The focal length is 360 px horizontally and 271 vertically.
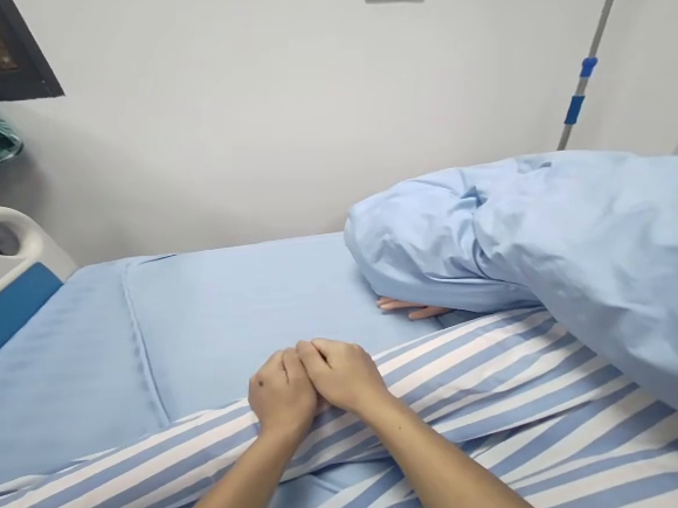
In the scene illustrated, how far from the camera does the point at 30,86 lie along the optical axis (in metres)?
1.042

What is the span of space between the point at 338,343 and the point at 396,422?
0.364 ft

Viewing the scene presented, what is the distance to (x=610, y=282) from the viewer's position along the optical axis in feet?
0.955

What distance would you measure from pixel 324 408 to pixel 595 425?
266 millimetres

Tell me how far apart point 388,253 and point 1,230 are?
1.379 metres

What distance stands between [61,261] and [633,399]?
1151 millimetres

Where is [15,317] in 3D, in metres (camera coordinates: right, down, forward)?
(-0.617, 0.161, 0.704)

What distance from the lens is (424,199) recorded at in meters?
0.537

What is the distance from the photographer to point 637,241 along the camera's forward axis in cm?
28.8

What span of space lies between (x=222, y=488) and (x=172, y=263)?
0.717m

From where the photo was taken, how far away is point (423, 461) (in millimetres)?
271

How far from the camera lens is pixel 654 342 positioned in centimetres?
26.4

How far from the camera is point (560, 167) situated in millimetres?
431

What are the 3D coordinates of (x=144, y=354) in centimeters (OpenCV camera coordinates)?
(-31.6, 21.6, 59.6)

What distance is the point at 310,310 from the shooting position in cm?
67.2

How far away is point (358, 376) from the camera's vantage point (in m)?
0.342

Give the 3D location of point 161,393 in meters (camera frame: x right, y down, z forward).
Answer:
(-0.252, 0.262, 0.518)
